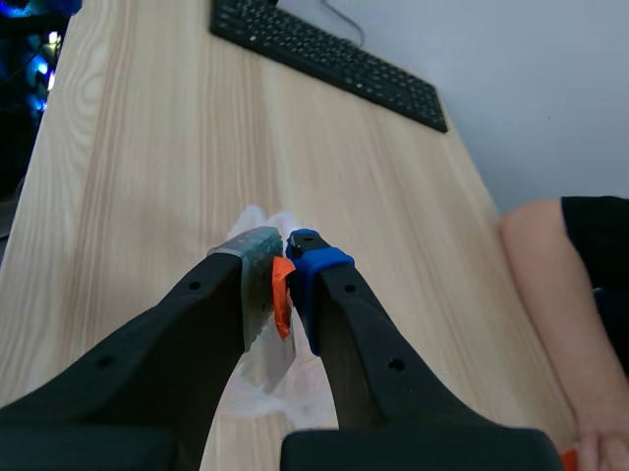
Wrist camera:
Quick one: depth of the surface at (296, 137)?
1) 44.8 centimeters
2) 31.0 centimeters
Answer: 1
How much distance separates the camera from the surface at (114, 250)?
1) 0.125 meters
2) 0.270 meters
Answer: 2
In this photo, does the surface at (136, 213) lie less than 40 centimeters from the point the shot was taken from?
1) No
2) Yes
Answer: 2
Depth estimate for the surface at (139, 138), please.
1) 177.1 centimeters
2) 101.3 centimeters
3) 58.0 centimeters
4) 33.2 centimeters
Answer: 4
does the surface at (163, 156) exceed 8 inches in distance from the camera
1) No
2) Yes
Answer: 2
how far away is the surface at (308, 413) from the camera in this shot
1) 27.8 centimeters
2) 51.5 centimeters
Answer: 1
